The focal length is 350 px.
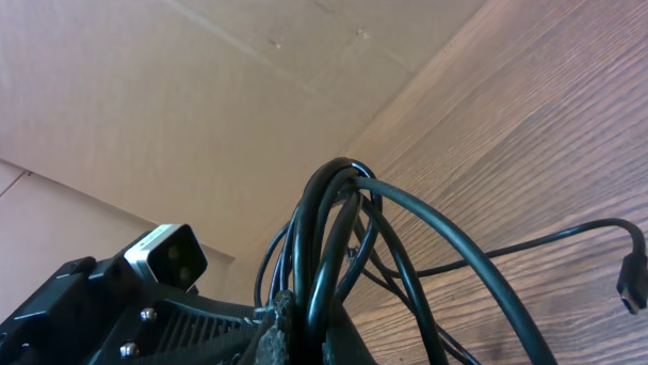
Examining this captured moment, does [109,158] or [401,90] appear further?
[109,158]

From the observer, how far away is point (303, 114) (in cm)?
68.5

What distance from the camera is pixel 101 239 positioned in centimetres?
96.1

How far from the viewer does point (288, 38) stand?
579 millimetres

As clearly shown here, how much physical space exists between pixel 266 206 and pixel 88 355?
2.488 feet

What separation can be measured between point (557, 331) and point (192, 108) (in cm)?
67.8

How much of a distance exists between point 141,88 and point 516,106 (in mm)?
653

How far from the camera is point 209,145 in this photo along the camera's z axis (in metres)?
0.767

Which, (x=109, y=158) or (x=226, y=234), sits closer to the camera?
(x=109, y=158)

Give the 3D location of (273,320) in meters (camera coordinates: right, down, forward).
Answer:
(-0.011, 0.030, 0.075)

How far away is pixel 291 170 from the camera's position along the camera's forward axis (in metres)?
0.796

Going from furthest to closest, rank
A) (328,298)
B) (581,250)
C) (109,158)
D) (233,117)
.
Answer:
(109,158)
(233,117)
(581,250)
(328,298)

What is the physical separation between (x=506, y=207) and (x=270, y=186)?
0.602 meters

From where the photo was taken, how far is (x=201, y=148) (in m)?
0.777

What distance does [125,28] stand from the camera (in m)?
0.588

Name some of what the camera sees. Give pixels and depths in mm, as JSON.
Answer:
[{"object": "rectangular black plug", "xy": [628, 286], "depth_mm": 218}]

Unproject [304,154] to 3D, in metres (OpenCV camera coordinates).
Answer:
(-0.043, -0.062, 0.757)

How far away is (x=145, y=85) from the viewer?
0.671 meters
